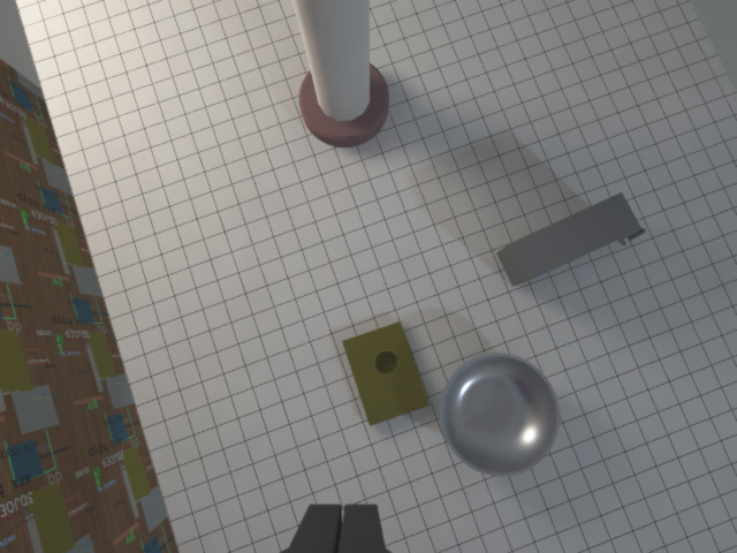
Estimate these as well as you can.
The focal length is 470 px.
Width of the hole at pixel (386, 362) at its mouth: 21mm
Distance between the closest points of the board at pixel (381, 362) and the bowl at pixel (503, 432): 15mm
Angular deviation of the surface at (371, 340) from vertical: 90°
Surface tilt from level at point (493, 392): 0°
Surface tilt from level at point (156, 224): 0°
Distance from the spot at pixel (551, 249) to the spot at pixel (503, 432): 174mm
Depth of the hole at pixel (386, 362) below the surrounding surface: 7mm
